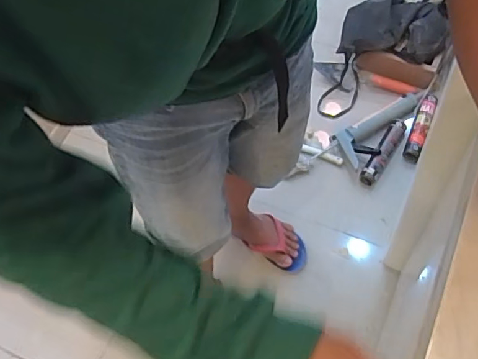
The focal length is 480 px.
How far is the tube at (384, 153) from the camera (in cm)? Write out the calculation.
Edges: (404, 121), (362, 184)
Real span ≈ 21.9 cm
Span in pixels = √((404 - 362)² + (184 - 121)²) = 76 px
Distance from the camera = focal length · real span / span in pixels = 480 · 21.9 / 76 = 138.3 cm
